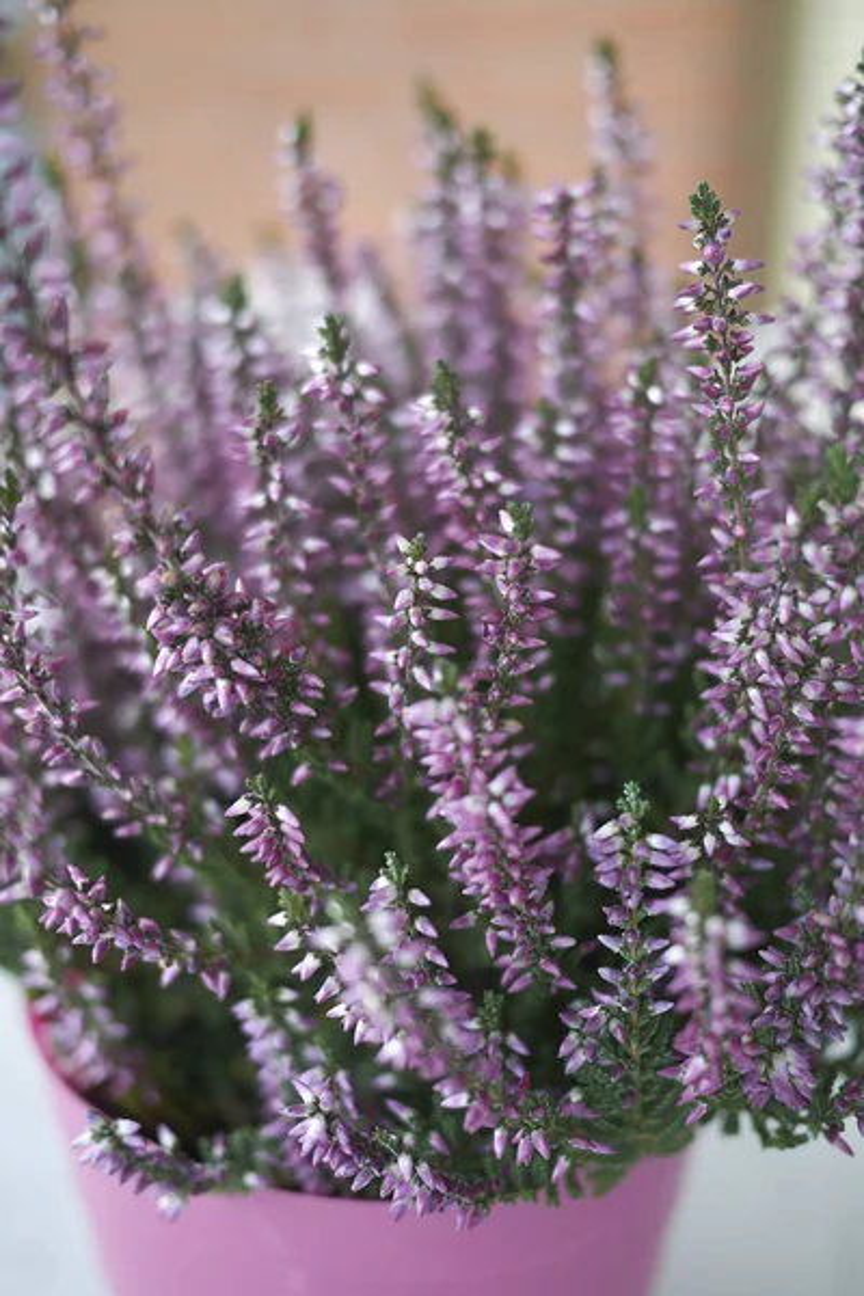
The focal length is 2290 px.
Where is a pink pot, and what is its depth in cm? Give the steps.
Position in the image: (374, 1240)
Edges: (93, 1227), (659, 1245)
Size in pixels = √((659 - 93)² + (1245 - 1227)²) = 566 px
Real size ≈ 11.5 cm
Distance from the camera = focal length · real size / size in pixels = 2290 · 11.5 / 566 = 46.5 cm
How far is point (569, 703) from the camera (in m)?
0.491
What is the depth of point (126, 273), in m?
0.534
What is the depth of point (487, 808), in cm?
36.9
